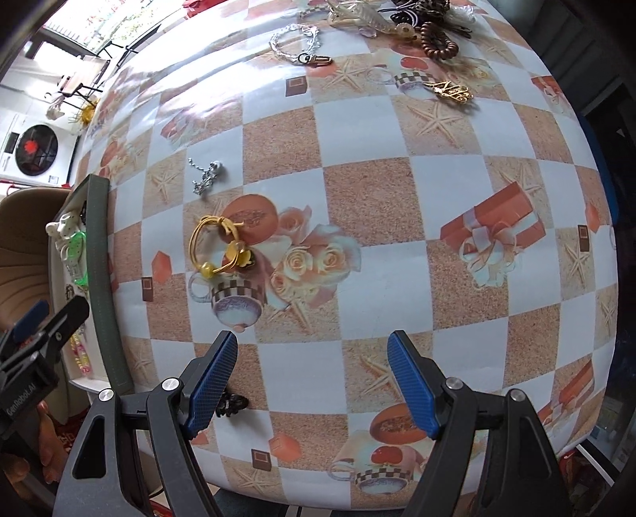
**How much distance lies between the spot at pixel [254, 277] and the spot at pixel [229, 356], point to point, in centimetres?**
9.1cm.

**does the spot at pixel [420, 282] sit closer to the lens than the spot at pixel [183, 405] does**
No.

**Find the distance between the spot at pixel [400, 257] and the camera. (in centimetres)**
16.1cm.

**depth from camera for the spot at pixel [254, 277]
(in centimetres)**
18.4cm.

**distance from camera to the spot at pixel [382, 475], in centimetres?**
15.3cm.

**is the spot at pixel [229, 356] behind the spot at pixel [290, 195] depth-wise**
No.

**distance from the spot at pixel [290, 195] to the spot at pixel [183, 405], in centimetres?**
15.6cm.

